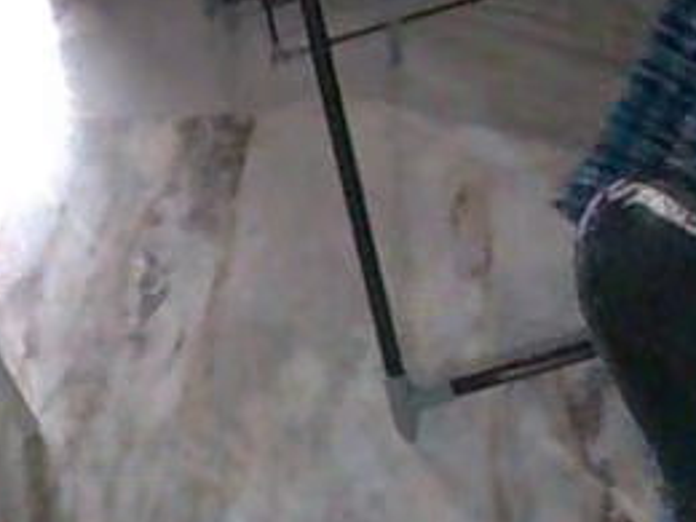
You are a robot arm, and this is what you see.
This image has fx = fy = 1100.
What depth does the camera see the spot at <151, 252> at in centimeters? 122.6 cm
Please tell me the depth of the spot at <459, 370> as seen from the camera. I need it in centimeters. 107.5 cm
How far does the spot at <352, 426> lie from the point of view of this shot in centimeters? 103.5 cm
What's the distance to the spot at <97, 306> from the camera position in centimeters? 117.6 cm
